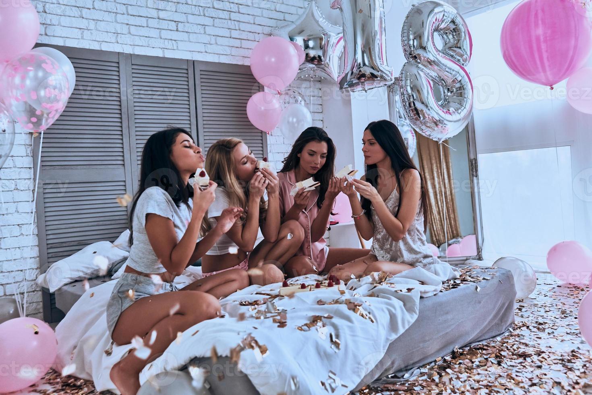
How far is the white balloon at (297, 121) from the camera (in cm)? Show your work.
Endpoints: (281, 132), (307, 108)
True span ≈ 30.7 cm
Span in the image = sqrt((307 - 281)^2 + (132 - 108)^2) = 35 px
Focal length ≈ 490 px
Distance from the camera = focal length * true span / span in the image = 490 * 30.7 / 35 = 429.8 cm
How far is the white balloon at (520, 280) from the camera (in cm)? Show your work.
Endpoints: (500, 257), (528, 296)
True span ≈ 29.2 cm
Span in the image = sqrt((528 - 500)^2 + (296 - 257)^2) = 48 px
Distance from the camera = focal length * true span / span in the image = 490 * 29.2 / 48 = 298.1 cm
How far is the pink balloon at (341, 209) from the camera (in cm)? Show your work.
Endpoints: (340, 191), (340, 223)
True span ≈ 27.8 cm
Span in the image = 223 - 191 = 32 px
Distance from the camera = focal length * true span / span in the image = 490 * 27.8 / 32 = 425.7 cm
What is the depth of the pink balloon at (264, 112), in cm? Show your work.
Endpoints: (264, 91), (264, 132)
True span ≈ 34.0 cm
Span in the image = 132 - 91 = 41 px
Distance from the camera = focal length * true span / span in the image = 490 * 34.0 / 41 = 406.3 cm
